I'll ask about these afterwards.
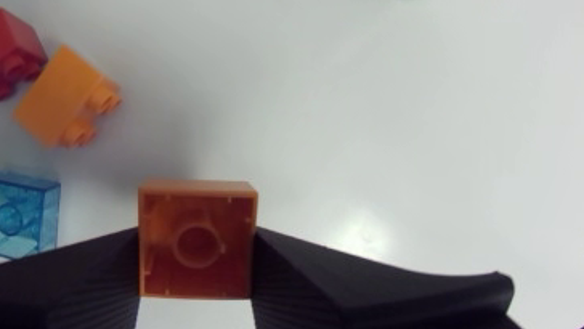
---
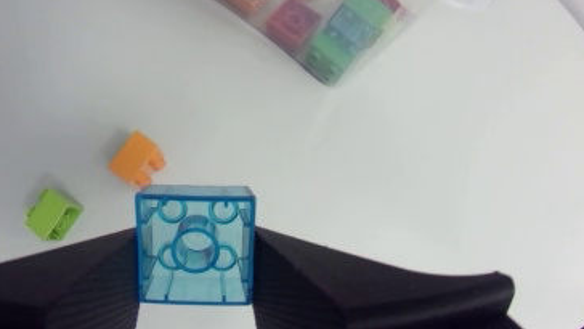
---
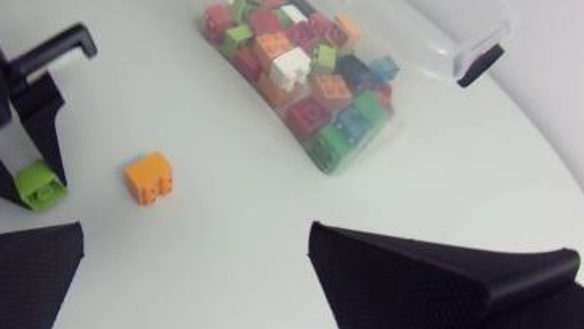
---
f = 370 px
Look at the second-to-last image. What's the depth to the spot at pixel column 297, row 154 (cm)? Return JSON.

{"value_cm": 27.0}

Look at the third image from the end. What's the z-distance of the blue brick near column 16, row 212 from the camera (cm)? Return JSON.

{"value_cm": 10.5}

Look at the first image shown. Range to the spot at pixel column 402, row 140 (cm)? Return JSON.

{"value_cm": 16.8}

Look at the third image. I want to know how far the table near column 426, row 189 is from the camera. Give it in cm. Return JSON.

{"value_cm": 36.5}

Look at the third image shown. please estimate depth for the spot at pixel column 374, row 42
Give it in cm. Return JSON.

{"value_cm": 21.2}

